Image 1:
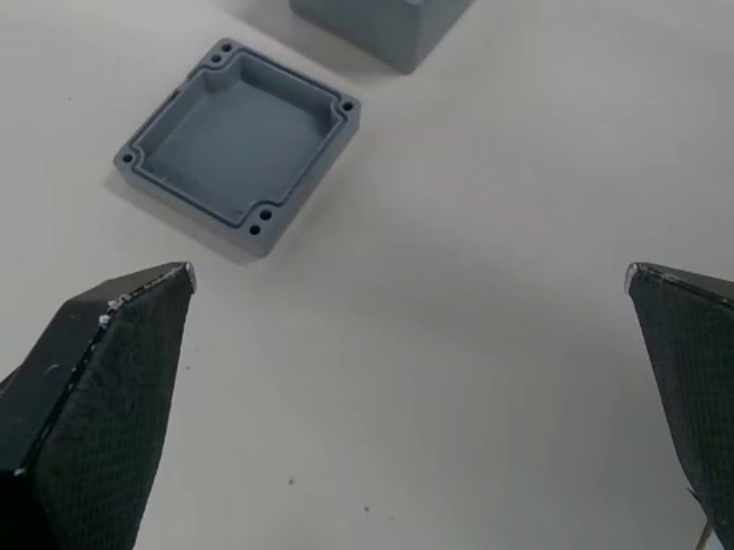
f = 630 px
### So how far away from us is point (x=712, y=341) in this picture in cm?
It's 8.1 centimeters away.

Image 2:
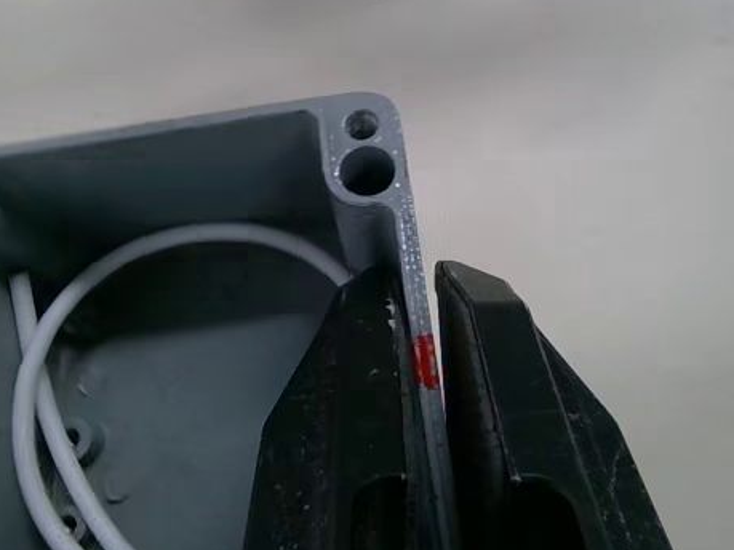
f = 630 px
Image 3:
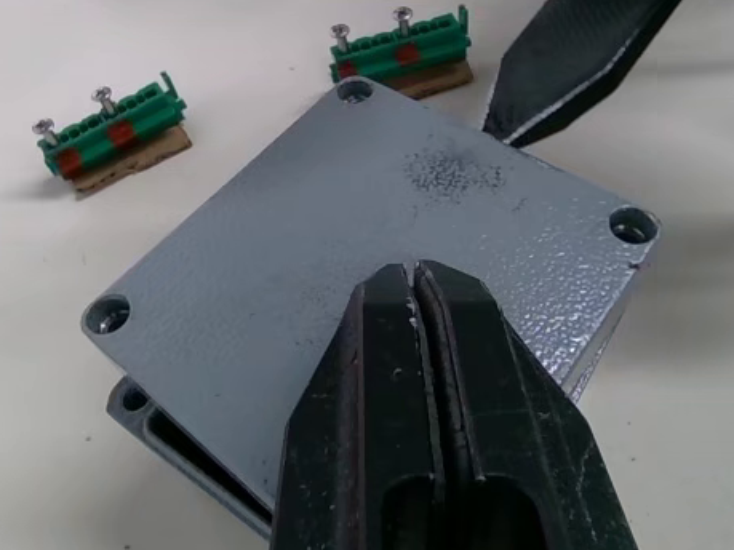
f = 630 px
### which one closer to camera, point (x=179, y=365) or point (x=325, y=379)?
That's point (x=325, y=379).

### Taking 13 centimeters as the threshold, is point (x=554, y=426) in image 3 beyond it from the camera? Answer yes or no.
no

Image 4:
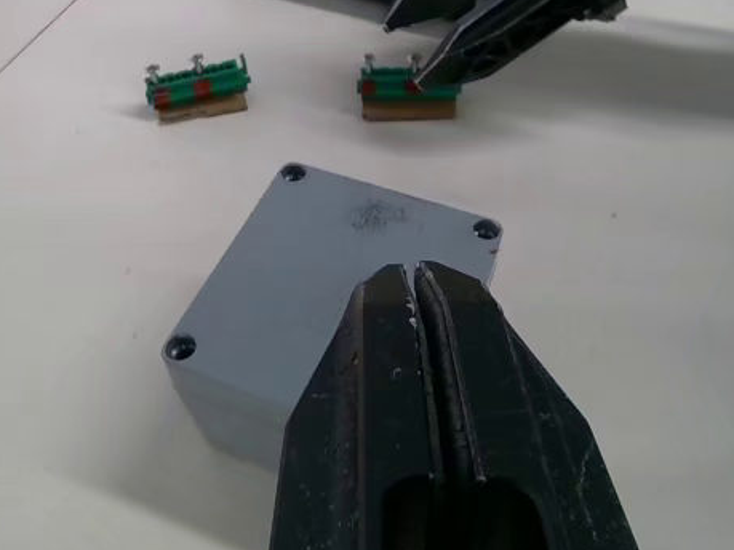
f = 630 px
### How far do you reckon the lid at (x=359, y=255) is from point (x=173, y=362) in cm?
Estimated: 5.8 centimeters.

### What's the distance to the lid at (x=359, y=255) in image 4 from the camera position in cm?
That's 17.9 centimeters.

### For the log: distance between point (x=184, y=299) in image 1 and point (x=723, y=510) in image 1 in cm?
~7.9 centimeters

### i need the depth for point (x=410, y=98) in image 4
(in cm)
Somewhere near 28.8 centimeters.

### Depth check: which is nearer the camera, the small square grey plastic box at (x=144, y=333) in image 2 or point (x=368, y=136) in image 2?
point (x=368, y=136) in image 2

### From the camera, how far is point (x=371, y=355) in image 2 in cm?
7.2 centimeters.

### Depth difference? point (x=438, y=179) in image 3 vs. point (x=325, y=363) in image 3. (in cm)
Something like 4.0 centimeters.

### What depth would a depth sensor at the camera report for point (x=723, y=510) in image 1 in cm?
Point (x=723, y=510) in image 1 sits about 7.8 centimeters away.

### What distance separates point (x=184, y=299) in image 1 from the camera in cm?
It's 9.9 centimeters away.

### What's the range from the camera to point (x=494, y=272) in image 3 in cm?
Point (x=494, y=272) in image 3 sits about 11.0 centimeters away.

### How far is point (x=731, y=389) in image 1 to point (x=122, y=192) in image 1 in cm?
It's about 23.7 centimeters.

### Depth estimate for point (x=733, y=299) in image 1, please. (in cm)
Approximately 7.9 centimeters.

